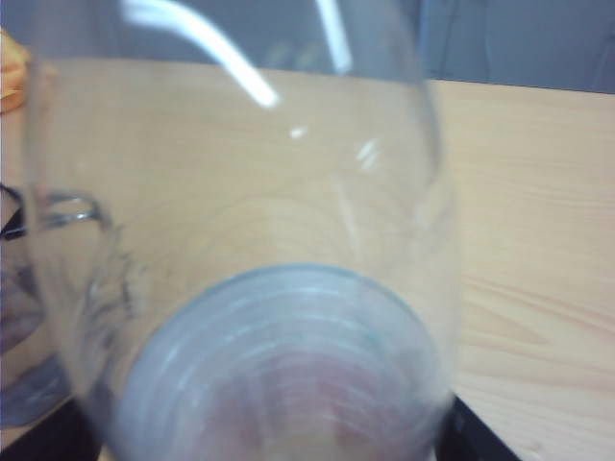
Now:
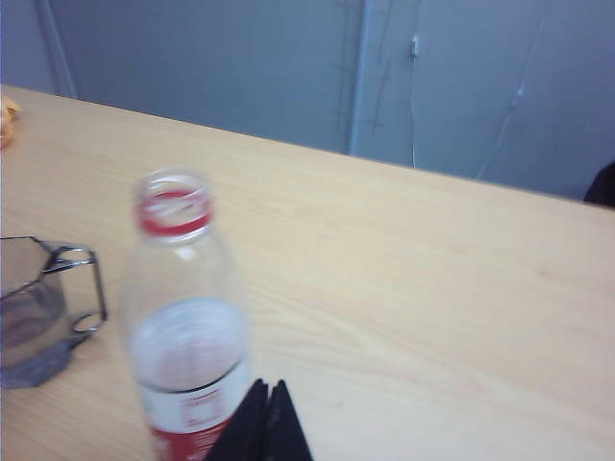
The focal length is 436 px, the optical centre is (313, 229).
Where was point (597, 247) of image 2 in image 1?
out of view
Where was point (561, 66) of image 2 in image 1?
out of view
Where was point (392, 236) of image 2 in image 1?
[535, 170]
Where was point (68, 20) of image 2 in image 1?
out of view
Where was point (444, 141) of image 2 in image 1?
[522, 83]
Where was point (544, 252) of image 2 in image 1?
out of view
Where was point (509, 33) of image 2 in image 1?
out of view
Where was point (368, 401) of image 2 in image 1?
[584, 442]
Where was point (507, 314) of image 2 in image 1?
out of view
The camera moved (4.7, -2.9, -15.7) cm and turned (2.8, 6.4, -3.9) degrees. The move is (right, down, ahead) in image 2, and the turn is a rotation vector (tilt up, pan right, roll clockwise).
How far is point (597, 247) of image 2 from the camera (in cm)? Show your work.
In image 1: out of view, so can't triangulate
Depth by eye ≈ 55.3 cm
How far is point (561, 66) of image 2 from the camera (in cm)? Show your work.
In image 1: out of view, so can't triangulate
Depth by eye ≈ 148.4 cm
